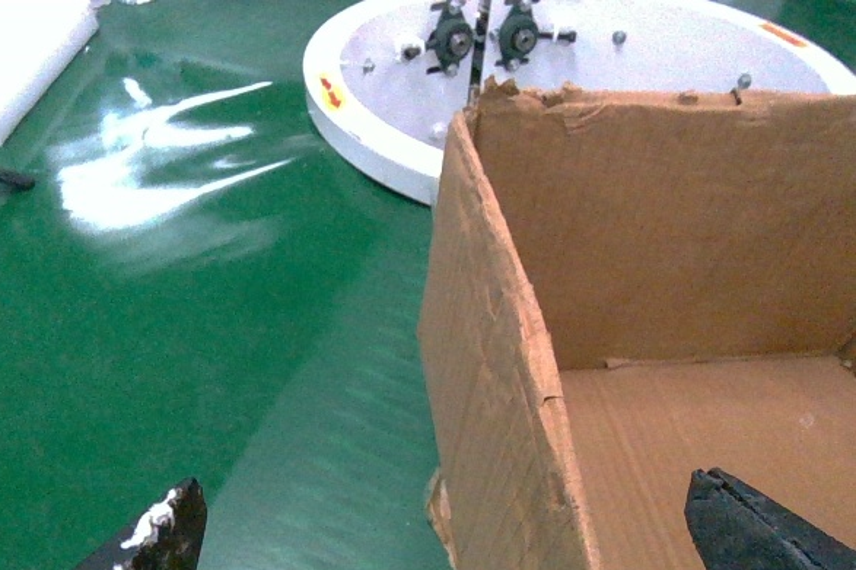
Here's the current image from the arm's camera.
(1) Measured only along the gripper's pointing direction, how far away from the fingertips is the green conveyor at (x=140, y=366)? Round it. Spell it out.
Solution: Twenty-eight centimetres.
(2) Relative to the gripper, how far over to the left or right is the green conveyor at (x=140, y=366)? Round it. Spell it out.
Solution: Nineteen centimetres left.
